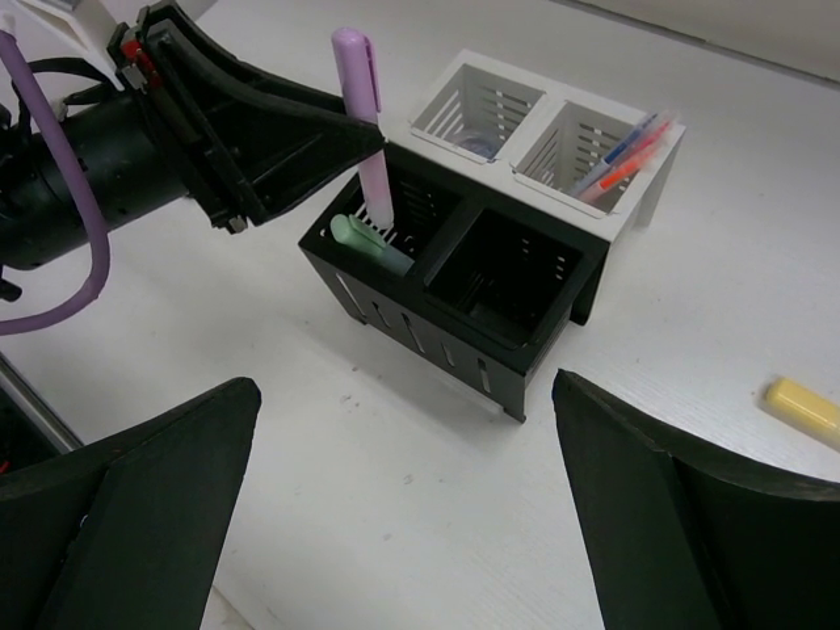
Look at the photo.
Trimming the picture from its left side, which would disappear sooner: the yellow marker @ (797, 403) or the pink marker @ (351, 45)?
the pink marker
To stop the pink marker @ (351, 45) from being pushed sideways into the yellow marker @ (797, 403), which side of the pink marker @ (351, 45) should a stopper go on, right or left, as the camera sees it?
right
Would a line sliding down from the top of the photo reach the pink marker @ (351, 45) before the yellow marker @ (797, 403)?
yes
